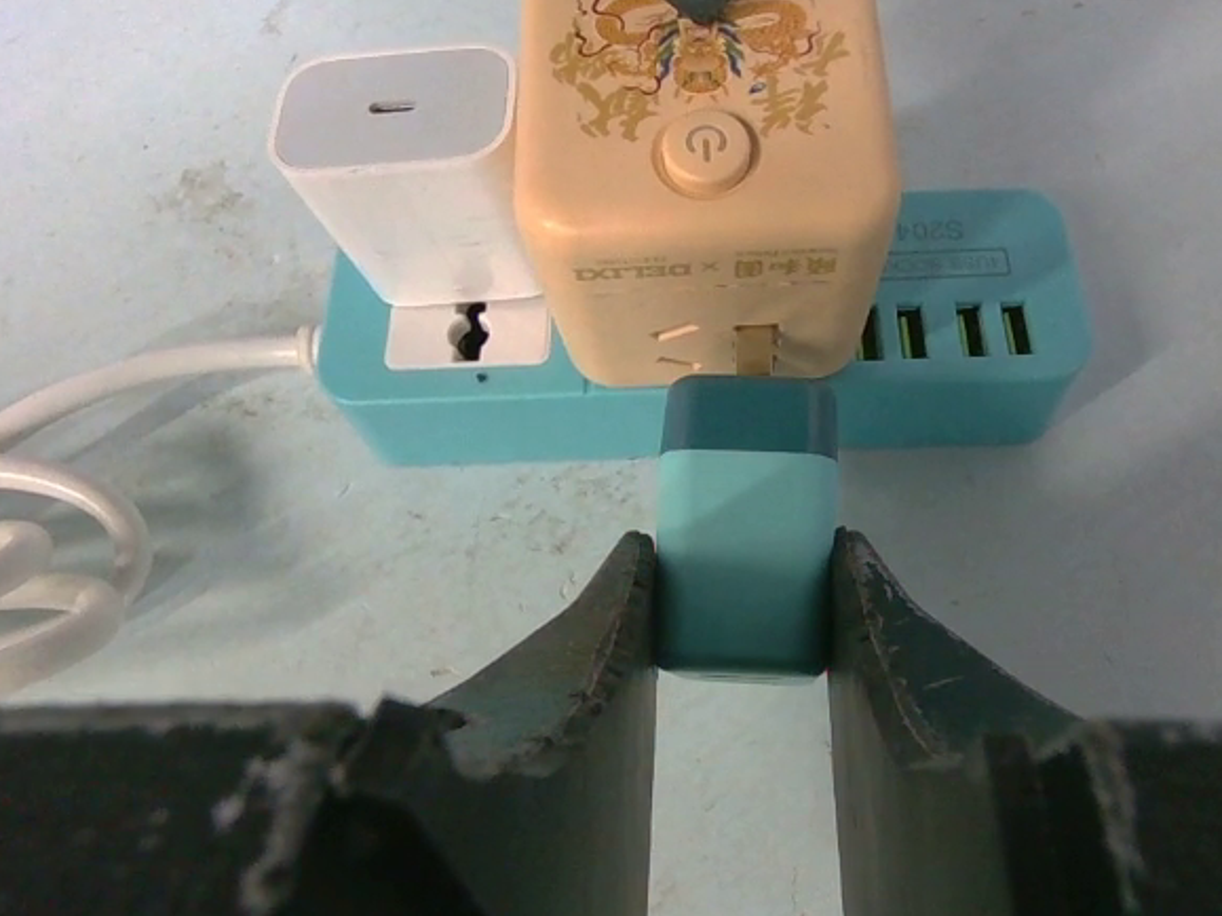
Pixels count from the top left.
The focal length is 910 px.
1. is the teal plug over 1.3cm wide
yep
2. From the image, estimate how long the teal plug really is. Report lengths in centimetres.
4.3cm
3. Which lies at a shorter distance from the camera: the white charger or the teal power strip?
the white charger
